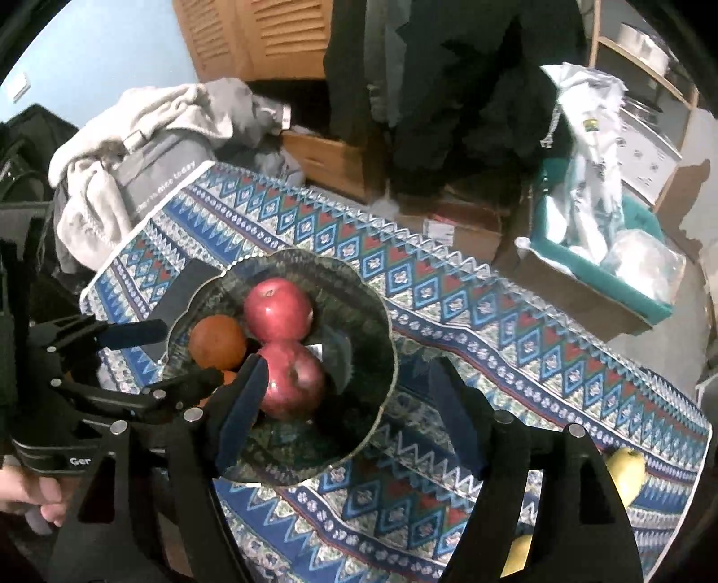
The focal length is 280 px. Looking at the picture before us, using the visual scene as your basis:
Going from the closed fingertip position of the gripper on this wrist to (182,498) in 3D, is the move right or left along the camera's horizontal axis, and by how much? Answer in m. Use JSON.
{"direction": "left", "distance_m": 0.039}

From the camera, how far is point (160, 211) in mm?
414

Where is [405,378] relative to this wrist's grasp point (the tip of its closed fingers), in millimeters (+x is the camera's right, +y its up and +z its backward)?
(53, -45, -114)

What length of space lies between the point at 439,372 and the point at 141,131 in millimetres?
583

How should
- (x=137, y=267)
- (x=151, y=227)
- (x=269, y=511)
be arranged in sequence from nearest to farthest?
(x=269, y=511), (x=137, y=267), (x=151, y=227)

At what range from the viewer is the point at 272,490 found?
20.8 centimetres

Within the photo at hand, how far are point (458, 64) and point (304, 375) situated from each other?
464 mm

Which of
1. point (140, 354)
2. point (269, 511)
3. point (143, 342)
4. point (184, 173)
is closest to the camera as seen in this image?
point (143, 342)

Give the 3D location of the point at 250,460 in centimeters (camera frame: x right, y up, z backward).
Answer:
(-9.6, -17.1, -22.7)

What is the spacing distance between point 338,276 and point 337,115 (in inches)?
16.99

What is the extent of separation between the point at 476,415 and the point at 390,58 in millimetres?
514

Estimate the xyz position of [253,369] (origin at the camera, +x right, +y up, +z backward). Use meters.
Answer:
(-0.037, -0.031, -0.102)

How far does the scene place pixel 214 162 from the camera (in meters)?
0.474

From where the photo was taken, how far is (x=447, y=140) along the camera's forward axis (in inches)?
16.83

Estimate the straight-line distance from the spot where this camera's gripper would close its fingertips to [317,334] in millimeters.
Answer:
169

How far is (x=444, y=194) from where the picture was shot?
2.381 feet

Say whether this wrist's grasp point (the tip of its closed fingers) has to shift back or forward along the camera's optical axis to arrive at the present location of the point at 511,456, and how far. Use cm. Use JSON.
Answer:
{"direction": "back", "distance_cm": 7.4}

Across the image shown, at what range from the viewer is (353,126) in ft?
1.696

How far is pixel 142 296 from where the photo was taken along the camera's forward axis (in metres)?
0.351

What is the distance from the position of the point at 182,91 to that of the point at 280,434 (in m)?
0.650

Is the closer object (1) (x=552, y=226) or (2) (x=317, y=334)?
(2) (x=317, y=334)

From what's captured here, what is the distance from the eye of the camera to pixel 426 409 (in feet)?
0.700

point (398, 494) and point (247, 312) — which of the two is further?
point (247, 312)

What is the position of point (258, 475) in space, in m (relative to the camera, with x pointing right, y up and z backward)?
(-0.087, -0.182, -0.218)

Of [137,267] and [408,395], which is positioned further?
[137,267]

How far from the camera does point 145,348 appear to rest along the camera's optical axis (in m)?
0.297

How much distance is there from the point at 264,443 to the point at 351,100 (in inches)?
23.57
